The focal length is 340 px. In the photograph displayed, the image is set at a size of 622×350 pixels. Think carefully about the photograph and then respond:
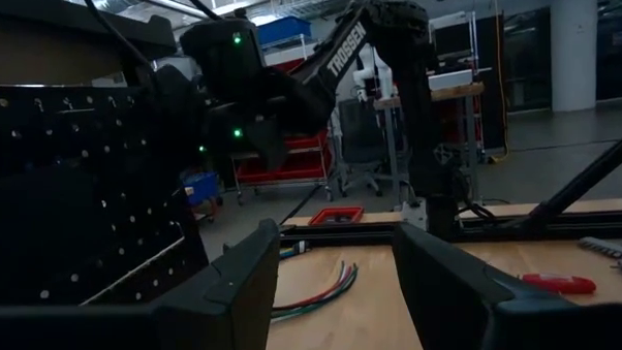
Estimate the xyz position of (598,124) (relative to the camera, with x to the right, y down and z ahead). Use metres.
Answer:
(3.487, -0.614, 4.021)

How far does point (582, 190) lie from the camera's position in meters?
0.514

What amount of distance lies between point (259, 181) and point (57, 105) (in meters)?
3.599

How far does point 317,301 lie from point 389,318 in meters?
0.107

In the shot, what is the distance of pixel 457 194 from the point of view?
1.947 feet

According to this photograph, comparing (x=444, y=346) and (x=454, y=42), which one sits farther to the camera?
(x=454, y=42)

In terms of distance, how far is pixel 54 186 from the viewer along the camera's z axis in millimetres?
239

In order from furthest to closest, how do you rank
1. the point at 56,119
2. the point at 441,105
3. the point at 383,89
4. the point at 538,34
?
the point at 538,34, the point at 441,105, the point at 383,89, the point at 56,119

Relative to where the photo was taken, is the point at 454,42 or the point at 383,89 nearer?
the point at 383,89

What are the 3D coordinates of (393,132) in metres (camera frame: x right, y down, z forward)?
(0.640, -0.330, 2.611)

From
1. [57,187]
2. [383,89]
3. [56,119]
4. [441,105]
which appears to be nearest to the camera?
[57,187]

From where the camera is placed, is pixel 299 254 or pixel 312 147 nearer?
pixel 299 254

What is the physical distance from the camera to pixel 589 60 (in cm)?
425.5

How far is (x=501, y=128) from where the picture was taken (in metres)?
3.597

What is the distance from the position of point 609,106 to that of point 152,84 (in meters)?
6.358

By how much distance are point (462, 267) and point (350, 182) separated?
12.029 ft

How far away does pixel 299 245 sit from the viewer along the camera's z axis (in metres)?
0.684

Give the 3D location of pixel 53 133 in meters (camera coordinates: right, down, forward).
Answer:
(-0.283, -0.045, 0.363)

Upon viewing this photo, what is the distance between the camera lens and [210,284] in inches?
2.56

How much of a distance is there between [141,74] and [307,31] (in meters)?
3.296

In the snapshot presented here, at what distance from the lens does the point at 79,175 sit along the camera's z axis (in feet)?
0.841

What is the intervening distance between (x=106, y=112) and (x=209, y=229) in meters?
3.010

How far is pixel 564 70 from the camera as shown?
14.371ft
